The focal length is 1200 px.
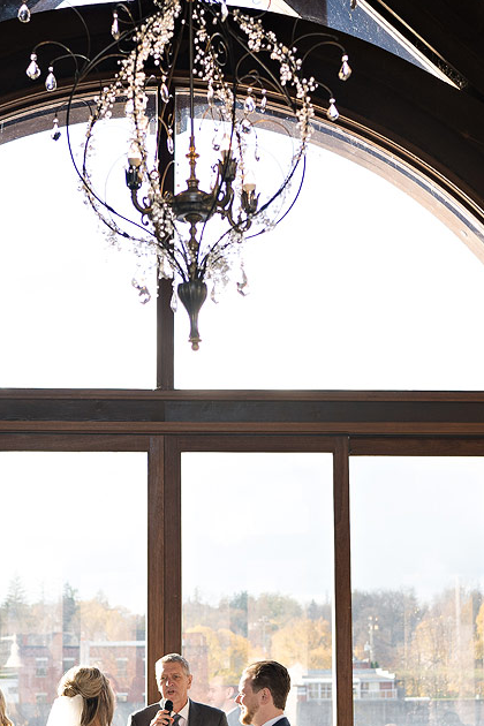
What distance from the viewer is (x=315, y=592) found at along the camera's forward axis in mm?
5572

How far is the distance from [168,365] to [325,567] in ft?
3.95

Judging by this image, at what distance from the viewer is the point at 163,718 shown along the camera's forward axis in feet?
15.7

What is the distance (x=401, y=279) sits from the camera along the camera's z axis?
5.97 metres

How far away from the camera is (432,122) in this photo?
6079 millimetres

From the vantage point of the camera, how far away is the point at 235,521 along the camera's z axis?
5.60 meters

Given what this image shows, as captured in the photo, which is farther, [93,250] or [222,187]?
[93,250]

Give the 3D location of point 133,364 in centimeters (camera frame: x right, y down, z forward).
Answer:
(-52, 1, 574)

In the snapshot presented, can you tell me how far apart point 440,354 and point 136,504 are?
1.64 m

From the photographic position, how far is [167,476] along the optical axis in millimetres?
5585

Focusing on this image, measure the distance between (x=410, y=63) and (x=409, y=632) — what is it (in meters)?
2.76

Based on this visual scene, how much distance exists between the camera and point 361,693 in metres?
5.48

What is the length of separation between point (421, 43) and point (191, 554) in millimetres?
2762

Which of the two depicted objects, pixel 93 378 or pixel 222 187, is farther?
pixel 93 378

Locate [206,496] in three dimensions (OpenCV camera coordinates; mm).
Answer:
(-165, 625, 5615)

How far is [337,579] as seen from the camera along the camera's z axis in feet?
18.2

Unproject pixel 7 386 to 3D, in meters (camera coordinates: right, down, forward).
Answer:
(-1.11, 0.11, 5.65)

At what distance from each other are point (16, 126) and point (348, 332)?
1925 millimetres

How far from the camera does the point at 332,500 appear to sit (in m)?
5.67

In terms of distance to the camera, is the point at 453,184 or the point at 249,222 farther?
the point at 453,184

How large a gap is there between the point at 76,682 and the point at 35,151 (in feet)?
9.44
